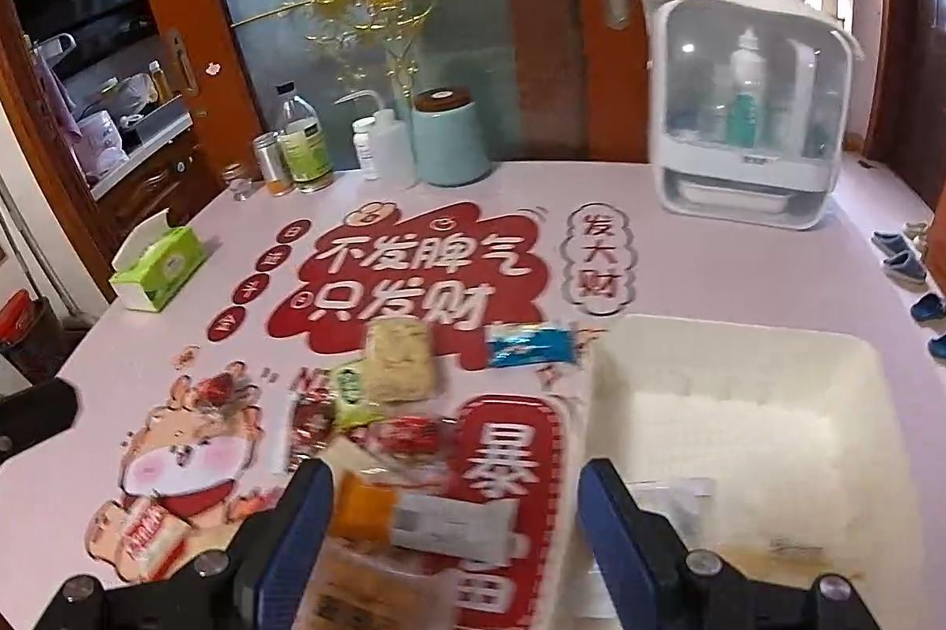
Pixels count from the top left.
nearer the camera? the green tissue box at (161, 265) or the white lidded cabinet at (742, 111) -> The white lidded cabinet
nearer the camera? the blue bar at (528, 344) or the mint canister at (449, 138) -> The blue bar
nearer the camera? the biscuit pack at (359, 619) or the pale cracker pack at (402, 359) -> The biscuit pack
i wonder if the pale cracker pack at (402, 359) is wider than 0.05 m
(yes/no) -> Yes
